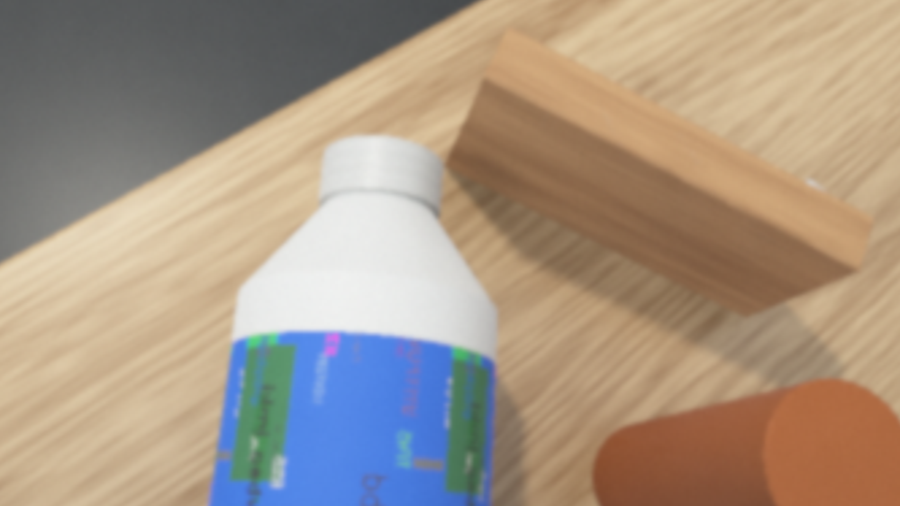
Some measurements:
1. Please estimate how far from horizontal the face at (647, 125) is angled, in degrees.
approximately 0 deg
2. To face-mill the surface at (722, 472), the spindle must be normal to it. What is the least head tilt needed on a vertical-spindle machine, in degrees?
approximately 90 deg
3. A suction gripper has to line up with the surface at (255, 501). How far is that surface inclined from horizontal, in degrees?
approximately 42 deg
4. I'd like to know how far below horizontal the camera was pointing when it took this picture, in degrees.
approximately 69 deg
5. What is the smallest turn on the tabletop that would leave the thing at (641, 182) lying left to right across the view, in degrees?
approximately 24 deg
